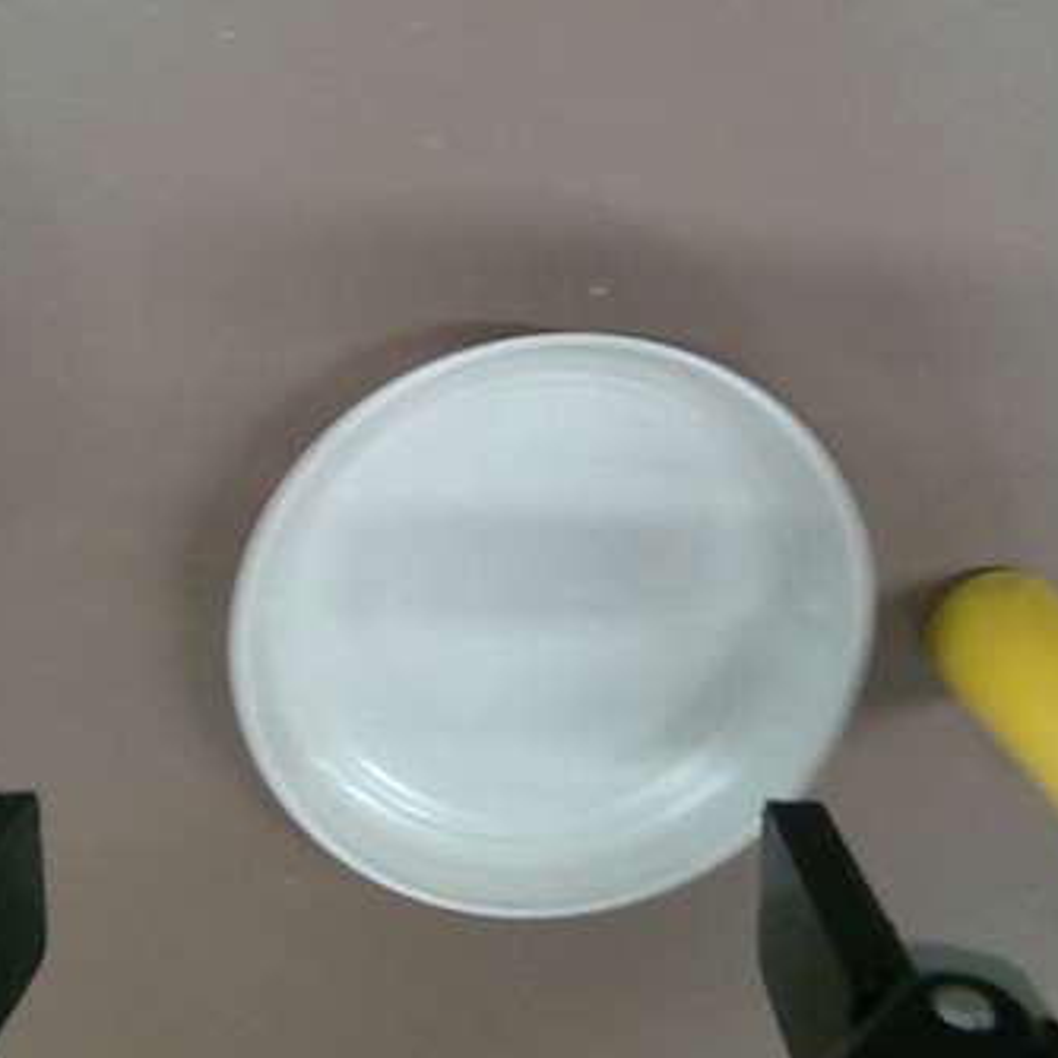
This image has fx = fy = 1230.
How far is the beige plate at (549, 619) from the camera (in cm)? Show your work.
True size: about 20.1 cm
Opposite edges: (229, 625), (872, 625)
Apparent size = 872 - 229 = 643 px
Depth = focal length * true size / apparent size = 1230 * 20.1 / 643 = 38.4 cm
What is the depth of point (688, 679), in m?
0.41
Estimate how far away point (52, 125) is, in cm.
34.3
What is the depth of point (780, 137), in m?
0.37
